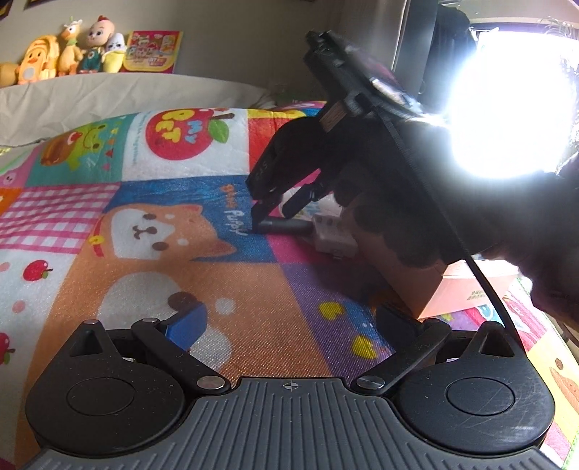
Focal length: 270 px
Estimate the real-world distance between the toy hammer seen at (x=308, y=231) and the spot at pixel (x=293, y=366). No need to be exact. Straight line: 19 cm.
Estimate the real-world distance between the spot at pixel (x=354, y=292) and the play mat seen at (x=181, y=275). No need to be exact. Straight line: 16 cm.
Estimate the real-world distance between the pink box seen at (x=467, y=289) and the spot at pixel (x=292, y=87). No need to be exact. Straight line: 112 cm.
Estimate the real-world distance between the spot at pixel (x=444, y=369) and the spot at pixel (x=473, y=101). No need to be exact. Straight line: 205 cm.
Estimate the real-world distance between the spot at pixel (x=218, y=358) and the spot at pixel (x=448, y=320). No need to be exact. Straight line: 23 cm.
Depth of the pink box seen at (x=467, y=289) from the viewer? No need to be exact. Roughly 24 cm.
